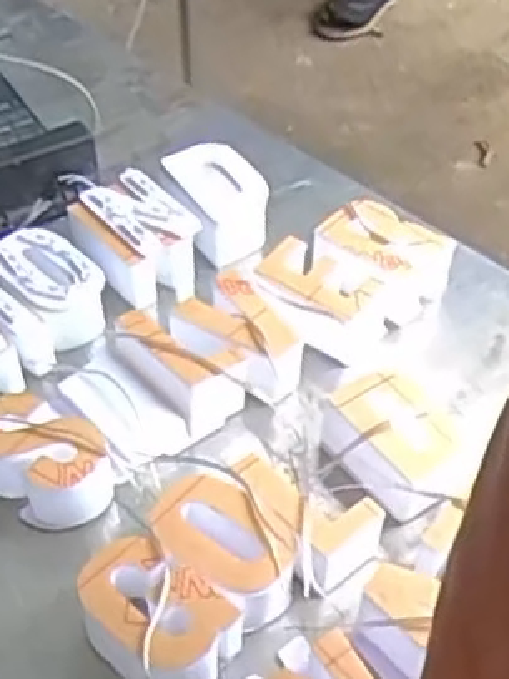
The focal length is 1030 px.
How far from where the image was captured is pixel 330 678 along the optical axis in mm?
511

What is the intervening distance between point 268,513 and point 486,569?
8.33 inches

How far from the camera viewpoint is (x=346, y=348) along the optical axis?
2.414ft

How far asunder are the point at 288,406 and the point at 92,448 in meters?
0.147

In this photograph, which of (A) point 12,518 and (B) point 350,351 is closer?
(A) point 12,518

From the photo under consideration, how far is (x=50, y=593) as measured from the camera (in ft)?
1.952

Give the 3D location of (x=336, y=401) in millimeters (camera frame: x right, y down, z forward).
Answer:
(51, 40, 644)

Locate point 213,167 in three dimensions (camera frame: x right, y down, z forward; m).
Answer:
(-0.031, -0.128, 0.803)

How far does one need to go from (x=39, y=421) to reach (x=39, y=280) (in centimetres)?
11.5

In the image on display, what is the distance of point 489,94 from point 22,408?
198.6 centimetres

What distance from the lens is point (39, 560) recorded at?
61.2 centimetres

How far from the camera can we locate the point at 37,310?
68.9 cm

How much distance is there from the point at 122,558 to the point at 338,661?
0.131 meters

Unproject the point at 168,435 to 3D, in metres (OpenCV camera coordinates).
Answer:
(-0.056, 0.063, 0.667)

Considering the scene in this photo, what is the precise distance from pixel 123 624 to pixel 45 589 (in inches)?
3.41

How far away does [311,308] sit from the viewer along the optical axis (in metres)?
0.717

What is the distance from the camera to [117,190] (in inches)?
30.13

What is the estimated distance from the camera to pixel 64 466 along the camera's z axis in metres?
0.604

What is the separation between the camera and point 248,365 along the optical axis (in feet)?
2.189
